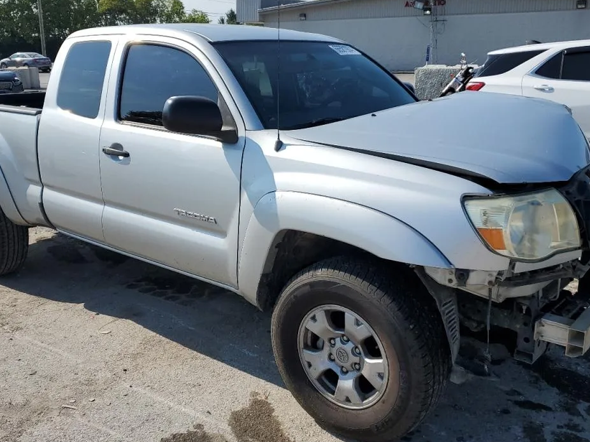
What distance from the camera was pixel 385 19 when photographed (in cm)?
3763

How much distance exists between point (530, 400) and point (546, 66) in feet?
20.5

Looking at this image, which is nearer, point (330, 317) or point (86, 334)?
point (330, 317)

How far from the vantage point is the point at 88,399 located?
3.55m

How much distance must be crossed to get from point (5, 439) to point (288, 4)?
3943cm

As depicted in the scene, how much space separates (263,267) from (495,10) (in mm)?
34396

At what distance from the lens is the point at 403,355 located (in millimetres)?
2818

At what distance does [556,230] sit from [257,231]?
4.53 feet

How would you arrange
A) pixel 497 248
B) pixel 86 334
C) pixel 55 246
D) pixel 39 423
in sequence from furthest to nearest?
pixel 55 246 → pixel 86 334 → pixel 39 423 → pixel 497 248

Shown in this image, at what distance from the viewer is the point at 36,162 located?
15.0 feet

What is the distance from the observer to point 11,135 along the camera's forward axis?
476 centimetres

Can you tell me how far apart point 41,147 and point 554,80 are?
21.8 ft

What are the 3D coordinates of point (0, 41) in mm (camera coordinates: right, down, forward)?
(-29452, -18034, 64118)

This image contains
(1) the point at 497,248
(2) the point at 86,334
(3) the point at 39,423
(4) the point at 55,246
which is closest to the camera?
(1) the point at 497,248

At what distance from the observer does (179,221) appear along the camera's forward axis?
3754 mm

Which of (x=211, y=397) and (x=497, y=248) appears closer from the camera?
(x=497, y=248)

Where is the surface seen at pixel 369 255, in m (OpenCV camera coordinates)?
(0.35, 0.16, 3.05)

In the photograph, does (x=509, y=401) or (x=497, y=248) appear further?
(x=509, y=401)

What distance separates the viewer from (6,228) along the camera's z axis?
16.5 feet

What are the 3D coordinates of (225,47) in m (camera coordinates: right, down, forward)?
(-0.41, -1.01, 3.78)

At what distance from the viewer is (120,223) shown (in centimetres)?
409

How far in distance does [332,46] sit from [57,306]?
275cm

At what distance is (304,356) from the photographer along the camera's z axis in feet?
10.5
